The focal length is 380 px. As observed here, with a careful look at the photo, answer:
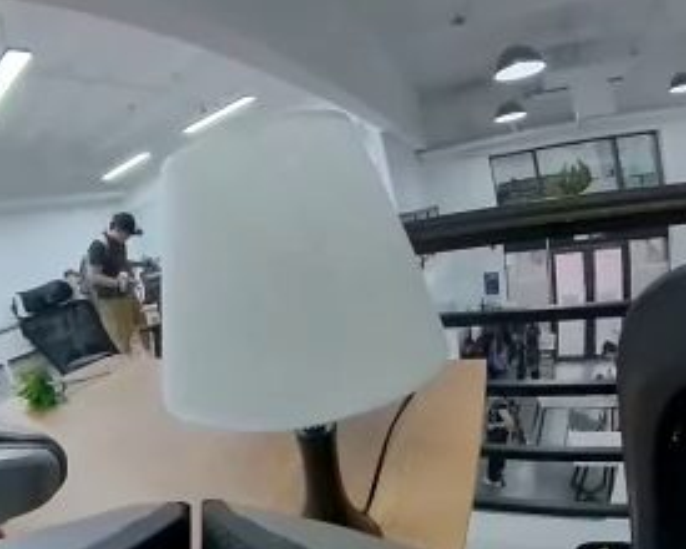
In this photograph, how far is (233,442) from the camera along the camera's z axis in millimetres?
570

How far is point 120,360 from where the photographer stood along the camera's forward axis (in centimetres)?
114.4

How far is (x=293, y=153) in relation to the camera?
0.216m

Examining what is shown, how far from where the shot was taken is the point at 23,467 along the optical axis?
9.4cm

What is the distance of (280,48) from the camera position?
2.365 m

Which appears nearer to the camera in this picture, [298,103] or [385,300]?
[385,300]

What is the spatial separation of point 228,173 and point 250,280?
0.210 feet

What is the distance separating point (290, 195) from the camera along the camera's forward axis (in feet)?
0.698

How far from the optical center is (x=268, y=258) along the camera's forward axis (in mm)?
208

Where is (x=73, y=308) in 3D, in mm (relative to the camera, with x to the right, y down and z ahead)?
(-1501, 172, 1756)

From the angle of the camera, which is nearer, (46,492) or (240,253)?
(46,492)

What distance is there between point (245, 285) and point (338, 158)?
9.4 centimetres

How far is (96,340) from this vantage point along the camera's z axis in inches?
71.01

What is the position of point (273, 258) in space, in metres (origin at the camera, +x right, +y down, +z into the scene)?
(-0.038, -0.009, 0.208)

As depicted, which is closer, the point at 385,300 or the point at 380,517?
the point at 385,300

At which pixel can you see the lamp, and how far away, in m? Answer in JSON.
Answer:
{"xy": [293, 273], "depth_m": 0.209}

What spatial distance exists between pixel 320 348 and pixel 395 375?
0.047 meters

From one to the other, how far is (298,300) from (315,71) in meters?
3.111
